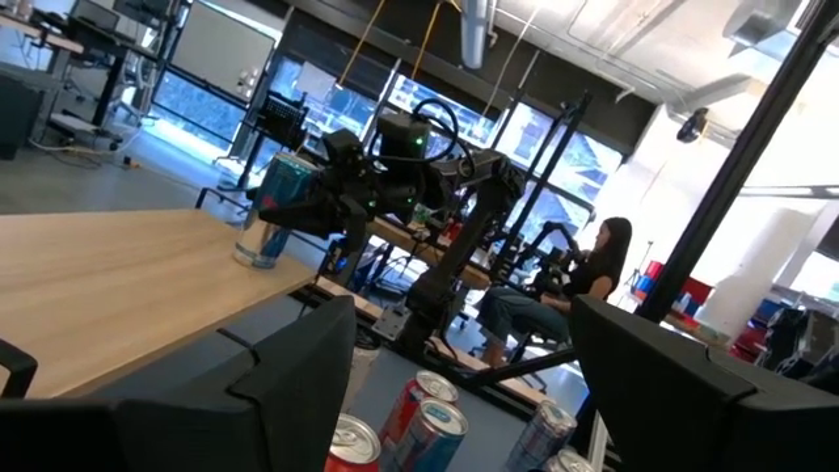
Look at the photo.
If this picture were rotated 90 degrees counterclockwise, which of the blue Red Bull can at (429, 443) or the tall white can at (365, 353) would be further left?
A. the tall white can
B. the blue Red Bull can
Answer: A
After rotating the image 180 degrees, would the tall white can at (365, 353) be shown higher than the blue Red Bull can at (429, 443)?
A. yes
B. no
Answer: B
